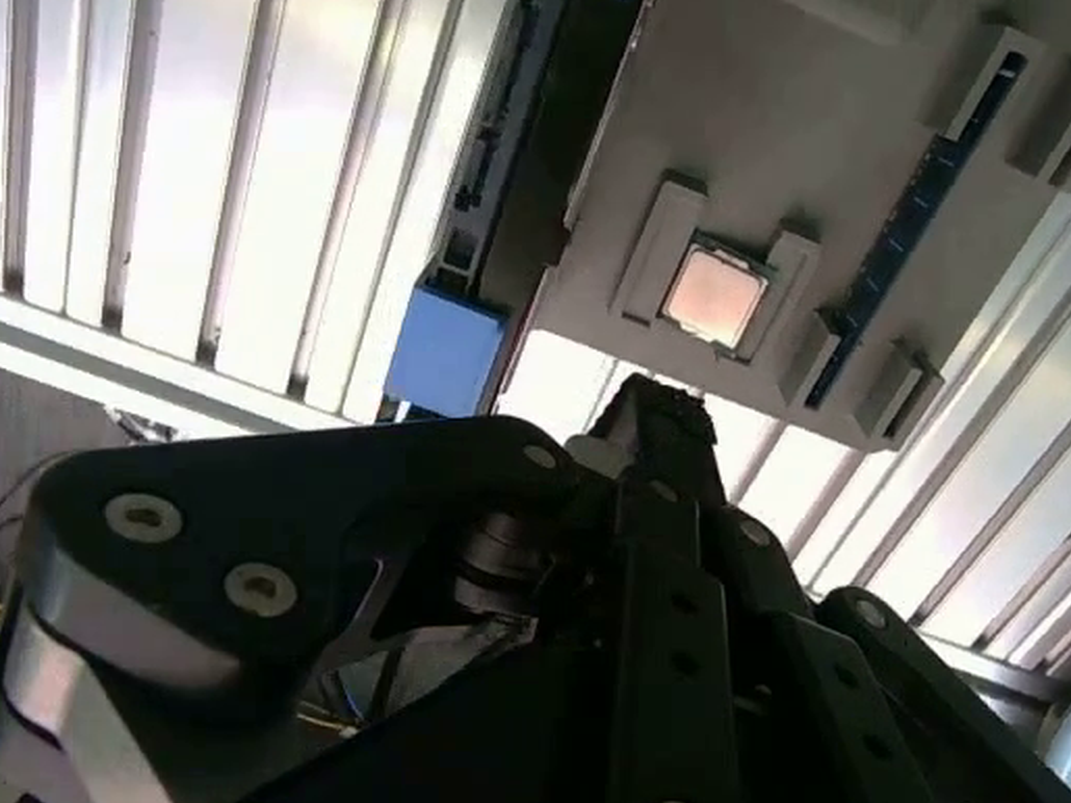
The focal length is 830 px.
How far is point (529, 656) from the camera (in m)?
0.086
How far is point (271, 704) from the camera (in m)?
0.071
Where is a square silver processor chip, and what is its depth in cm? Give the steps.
Pixel: (714, 296)
Edge pixels: (694, 333), (733, 256)
Span in the image = √((733 - 694)² + (333 - 256)²) = 86 px
Actual span ≈ 3.2 cm
Depth = focal length · actual span / span in the image = 830 · 3.2 / 86 = 30.9 cm
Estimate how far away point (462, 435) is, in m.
0.108
